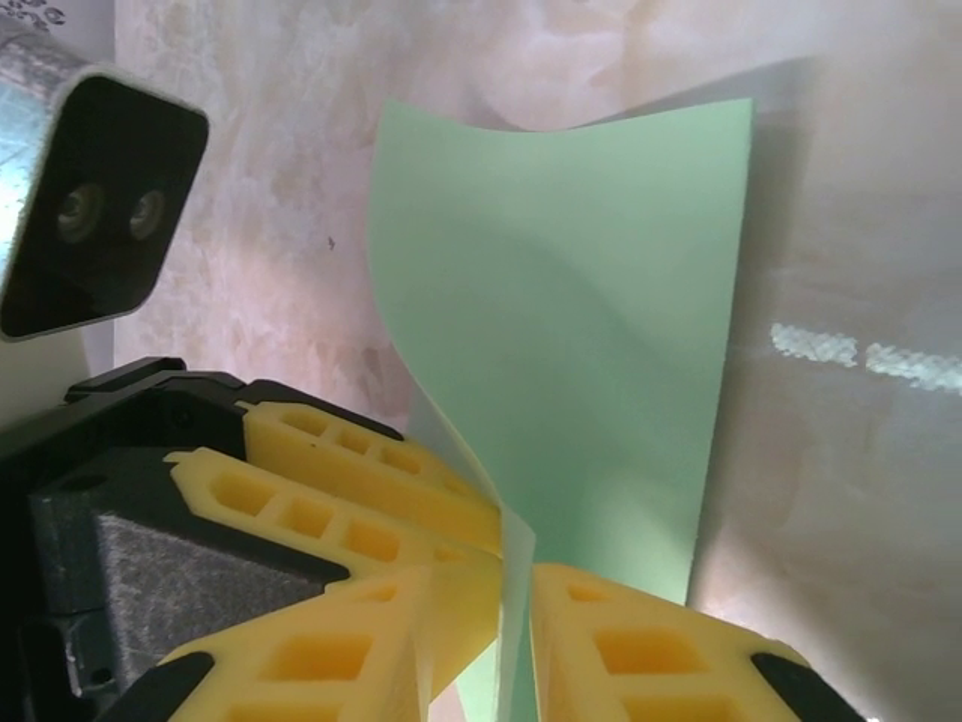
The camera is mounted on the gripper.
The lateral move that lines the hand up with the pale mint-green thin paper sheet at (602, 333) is 2.3 centimetres to the right.
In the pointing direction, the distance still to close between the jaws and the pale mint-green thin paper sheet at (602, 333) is 4.0 centimetres.
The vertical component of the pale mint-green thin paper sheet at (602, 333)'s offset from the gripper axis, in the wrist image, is 2.7 centimetres up.
